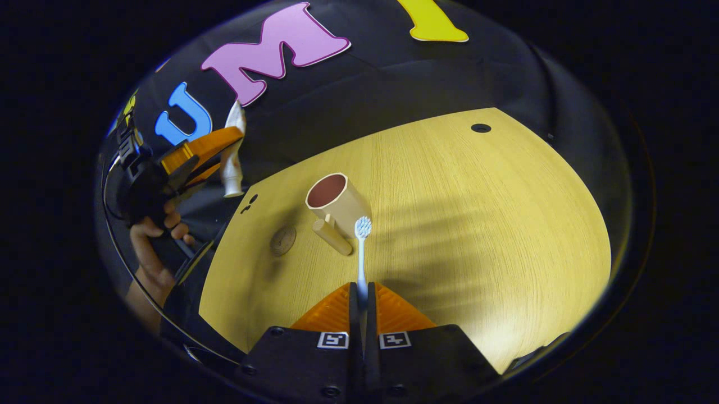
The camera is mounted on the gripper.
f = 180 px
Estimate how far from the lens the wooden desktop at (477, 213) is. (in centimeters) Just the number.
22.8
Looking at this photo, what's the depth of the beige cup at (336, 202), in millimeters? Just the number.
249
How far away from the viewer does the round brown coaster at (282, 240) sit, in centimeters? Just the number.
39.9
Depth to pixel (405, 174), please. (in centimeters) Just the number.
35.6
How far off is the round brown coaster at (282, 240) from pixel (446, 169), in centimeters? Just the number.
40.2
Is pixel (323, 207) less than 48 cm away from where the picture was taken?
Yes.
